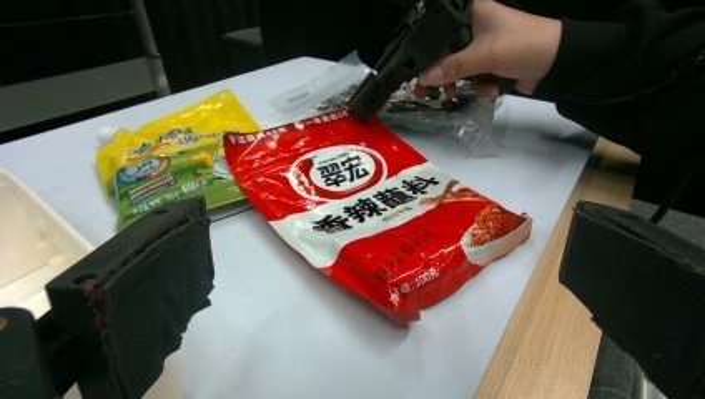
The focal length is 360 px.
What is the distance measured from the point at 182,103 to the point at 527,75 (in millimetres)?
411

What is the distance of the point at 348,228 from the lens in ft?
0.789

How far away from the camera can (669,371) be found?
0.064 metres

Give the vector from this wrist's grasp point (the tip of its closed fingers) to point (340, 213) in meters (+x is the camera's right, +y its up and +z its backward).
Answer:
(-0.019, -0.002, -0.146)

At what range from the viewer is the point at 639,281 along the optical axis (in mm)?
68

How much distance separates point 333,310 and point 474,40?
0.246 metres

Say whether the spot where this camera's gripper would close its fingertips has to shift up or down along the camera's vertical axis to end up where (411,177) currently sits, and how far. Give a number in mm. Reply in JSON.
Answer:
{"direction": "up", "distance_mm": 27}

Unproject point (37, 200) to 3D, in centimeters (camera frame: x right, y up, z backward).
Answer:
(-17.7, 0.0, -20.1)

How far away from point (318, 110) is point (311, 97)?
0.046m

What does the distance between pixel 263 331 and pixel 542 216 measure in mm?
216

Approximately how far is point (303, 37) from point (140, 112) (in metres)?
1.139

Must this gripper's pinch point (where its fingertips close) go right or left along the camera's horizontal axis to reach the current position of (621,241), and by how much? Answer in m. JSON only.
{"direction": "right", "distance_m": 0.044}

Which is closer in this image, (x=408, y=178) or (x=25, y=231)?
(x=25, y=231)

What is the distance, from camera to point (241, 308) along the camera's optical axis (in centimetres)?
20.5

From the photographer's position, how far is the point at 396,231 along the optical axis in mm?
229

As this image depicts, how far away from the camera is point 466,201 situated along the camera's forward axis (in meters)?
0.251

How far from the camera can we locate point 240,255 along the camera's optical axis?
0.789ft

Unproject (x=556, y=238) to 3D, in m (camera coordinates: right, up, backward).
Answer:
(0.146, -0.028, -0.258)

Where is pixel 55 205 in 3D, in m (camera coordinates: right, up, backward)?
(-0.239, -0.004, -0.287)

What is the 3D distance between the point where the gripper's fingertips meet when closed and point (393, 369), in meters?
0.098

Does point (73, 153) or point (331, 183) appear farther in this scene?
point (73, 153)

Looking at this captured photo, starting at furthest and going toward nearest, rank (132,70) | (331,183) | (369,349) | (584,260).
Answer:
(132,70)
(331,183)
(369,349)
(584,260)

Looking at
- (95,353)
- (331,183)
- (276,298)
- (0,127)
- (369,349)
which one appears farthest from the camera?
(0,127)

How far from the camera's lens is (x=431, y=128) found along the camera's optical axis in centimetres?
35.8

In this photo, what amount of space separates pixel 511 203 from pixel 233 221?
0.217 meters

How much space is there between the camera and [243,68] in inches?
99.67

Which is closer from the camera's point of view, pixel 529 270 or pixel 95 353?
pixel 95 353
